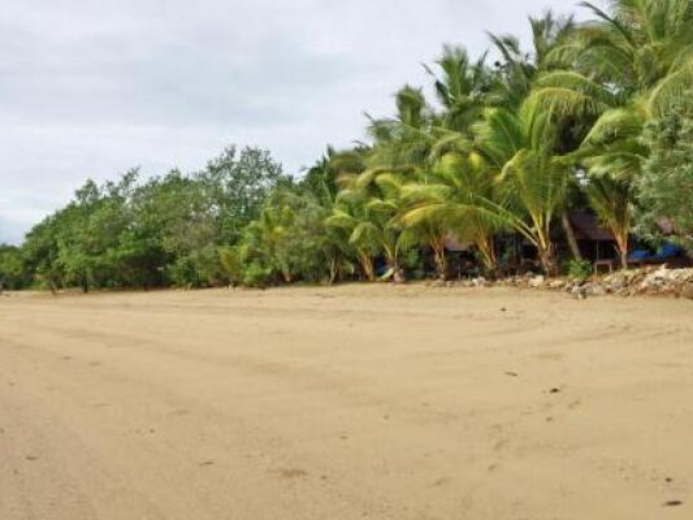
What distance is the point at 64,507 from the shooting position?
4.67 m

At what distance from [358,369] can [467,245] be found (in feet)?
57.3

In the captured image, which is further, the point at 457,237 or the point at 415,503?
the point at 457,237

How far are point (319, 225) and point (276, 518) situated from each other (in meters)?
25.0

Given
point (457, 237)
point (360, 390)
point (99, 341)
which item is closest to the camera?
point (360, 390)

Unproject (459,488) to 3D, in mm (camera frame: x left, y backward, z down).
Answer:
(-638, -4453, 1288)

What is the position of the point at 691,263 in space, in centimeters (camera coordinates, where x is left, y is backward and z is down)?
(-899, -2061, 8)

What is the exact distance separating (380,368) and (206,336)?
5.55 meters

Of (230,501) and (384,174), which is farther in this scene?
(384,174)

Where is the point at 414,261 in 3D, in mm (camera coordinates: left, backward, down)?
(-2356, -27483, 68)

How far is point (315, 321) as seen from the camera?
14.6 m

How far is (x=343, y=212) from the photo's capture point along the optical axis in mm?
27937

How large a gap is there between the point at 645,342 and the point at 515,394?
2867 mm

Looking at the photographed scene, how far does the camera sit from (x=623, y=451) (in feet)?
15.8

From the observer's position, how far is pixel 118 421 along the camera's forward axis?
6965 mm

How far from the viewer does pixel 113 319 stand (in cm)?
2003

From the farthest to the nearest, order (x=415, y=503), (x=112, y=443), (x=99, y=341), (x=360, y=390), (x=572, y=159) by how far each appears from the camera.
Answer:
1. (x=572, y=159)
2. (x=99, y=341)
3. (x=360, y=390)
4. (x=112, y=443)
5. (x=415, y=503)

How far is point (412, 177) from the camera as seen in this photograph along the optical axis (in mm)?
26498

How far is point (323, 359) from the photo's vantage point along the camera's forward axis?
9420mm

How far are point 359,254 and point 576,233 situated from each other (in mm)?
7768

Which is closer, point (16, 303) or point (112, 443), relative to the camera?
point (112, 443)

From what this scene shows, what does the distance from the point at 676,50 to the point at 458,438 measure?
1438cm

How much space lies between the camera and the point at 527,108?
20496 millimetres
